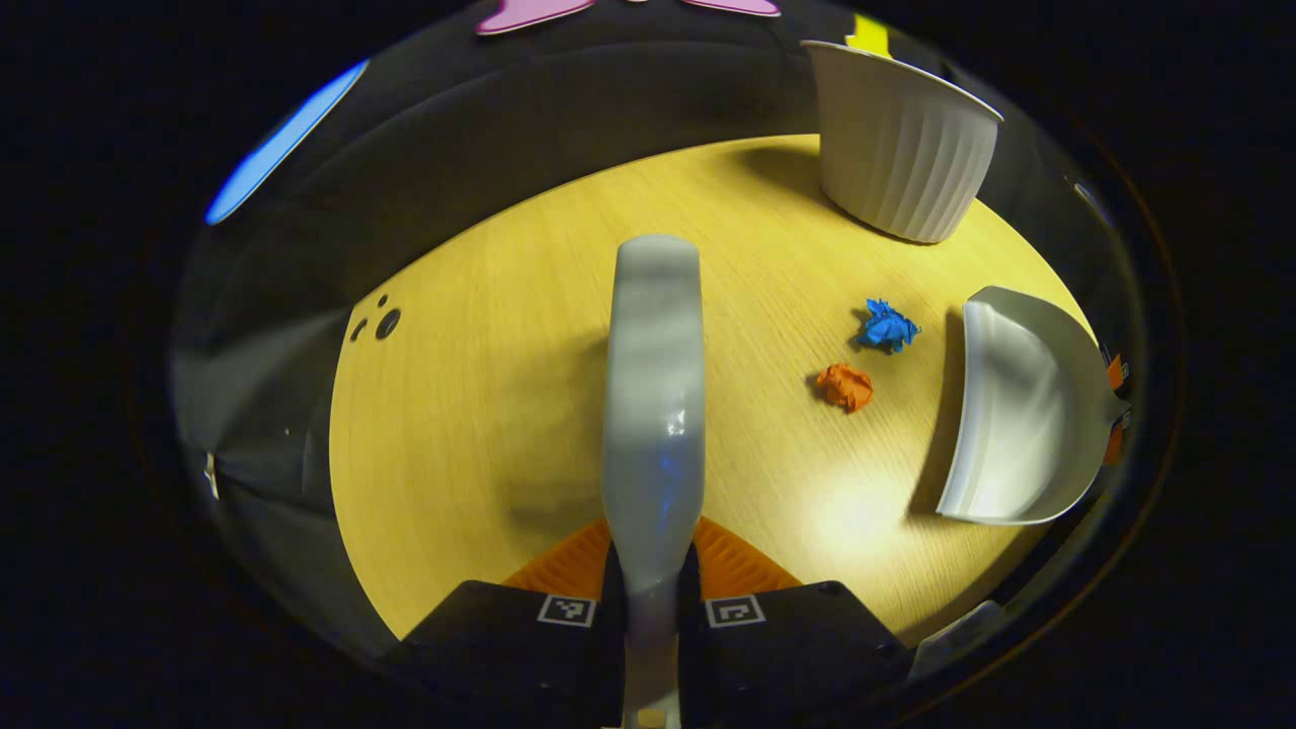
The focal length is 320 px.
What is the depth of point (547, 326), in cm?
22.9
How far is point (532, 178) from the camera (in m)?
0.290
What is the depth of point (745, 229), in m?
0.234
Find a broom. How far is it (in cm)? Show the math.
Pixel: (653, 404)
Endpoints: (602, 481), (704, 481)
Apparent span = 704 − 602 = 102 px
Physical span ≈ 3.2 cm
Depth = focal length × physical span ÷ apparent span = 320 × 3.2 ÷ 102 = 10.0 cm
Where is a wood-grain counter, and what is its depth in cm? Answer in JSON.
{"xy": [476, 425], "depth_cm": 20.7}
